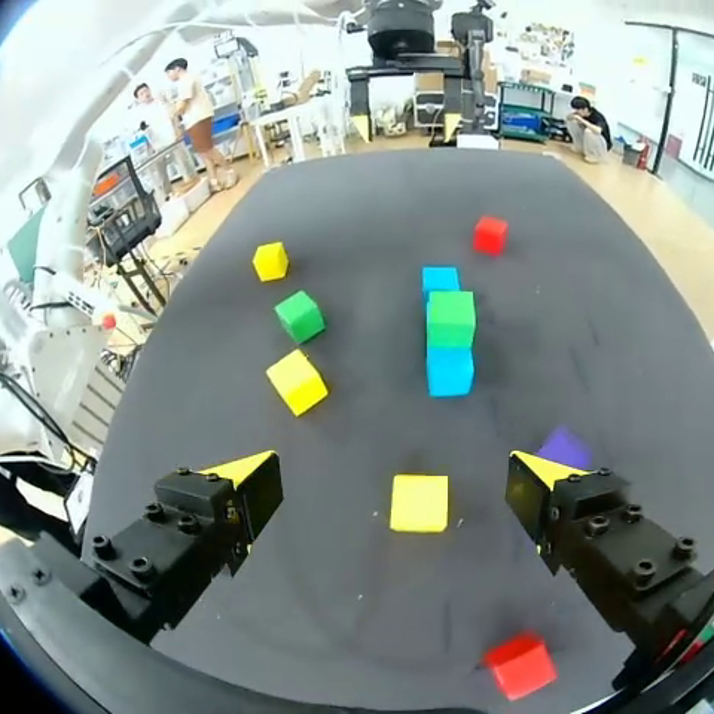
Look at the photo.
(1) Measure the yellow cube @ 301,387 to the small matte blue cube @ 449,365, straight line.
Solution: 10.4 centimetres
(2) Which is the more distant of the small matte blue cube @ 449,365 and the green cube @ 301,319?
Solution: the green cube
(3) Please work out how wide the green cube @ 301,319 is.
Solution: 3.4 centimetres
